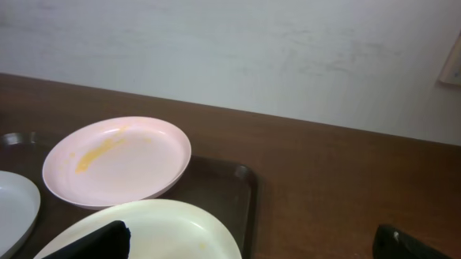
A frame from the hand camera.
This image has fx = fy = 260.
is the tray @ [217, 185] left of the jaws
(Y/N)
Y.

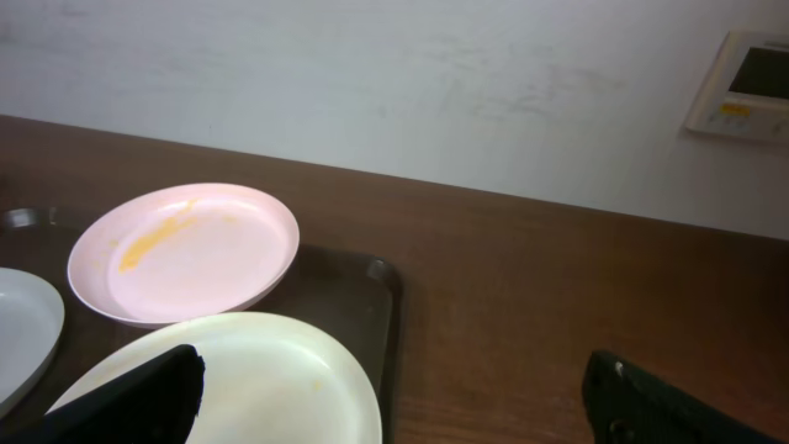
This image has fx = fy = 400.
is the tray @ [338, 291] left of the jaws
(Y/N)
Y.

